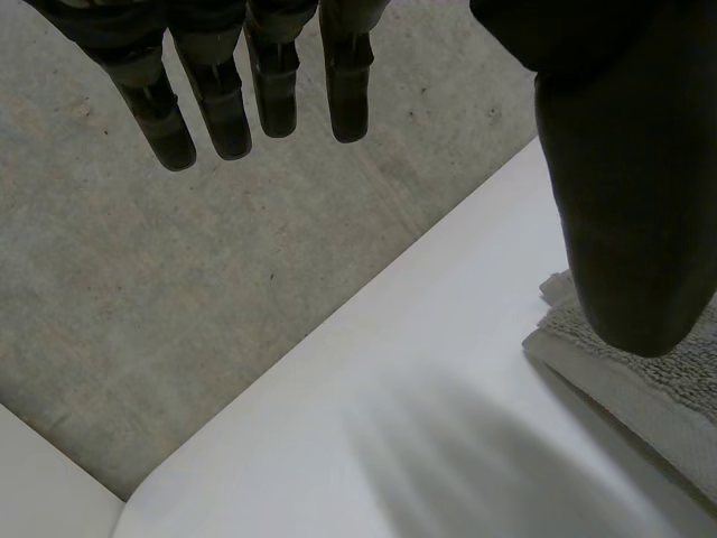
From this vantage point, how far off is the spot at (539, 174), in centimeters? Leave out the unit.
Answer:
57.2
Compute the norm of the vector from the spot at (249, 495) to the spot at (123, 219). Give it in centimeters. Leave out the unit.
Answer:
37.7
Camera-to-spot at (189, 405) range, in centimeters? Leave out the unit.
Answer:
61.9
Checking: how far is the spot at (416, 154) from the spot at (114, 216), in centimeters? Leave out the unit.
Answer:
42.3
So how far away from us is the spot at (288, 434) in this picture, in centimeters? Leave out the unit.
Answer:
45.7
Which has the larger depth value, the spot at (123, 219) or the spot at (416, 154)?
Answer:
spot at (416, 154)
